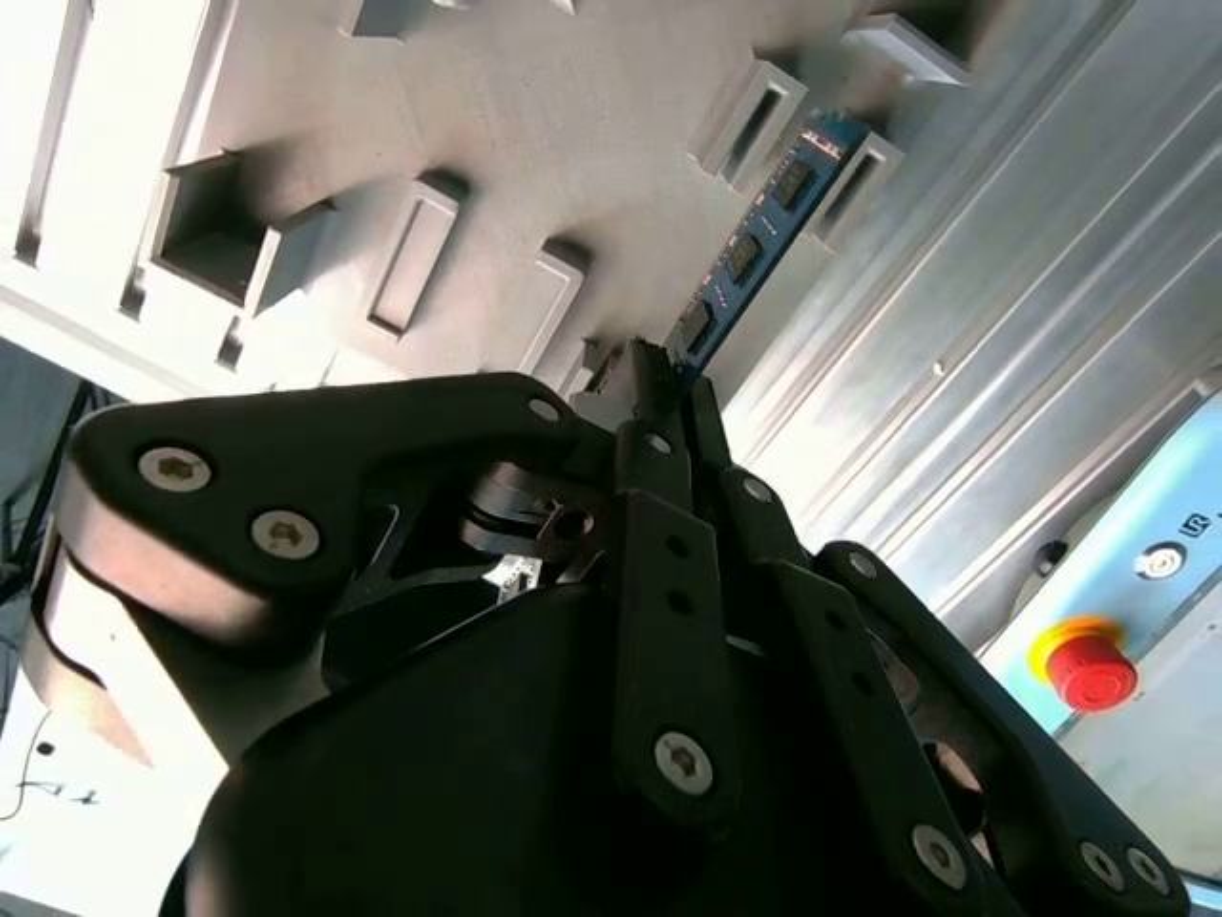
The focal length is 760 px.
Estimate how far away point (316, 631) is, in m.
0.075
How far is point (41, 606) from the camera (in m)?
0.084
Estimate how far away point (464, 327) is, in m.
0.281
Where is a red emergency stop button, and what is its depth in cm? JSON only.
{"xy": [1093, 677], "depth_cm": 28.2}
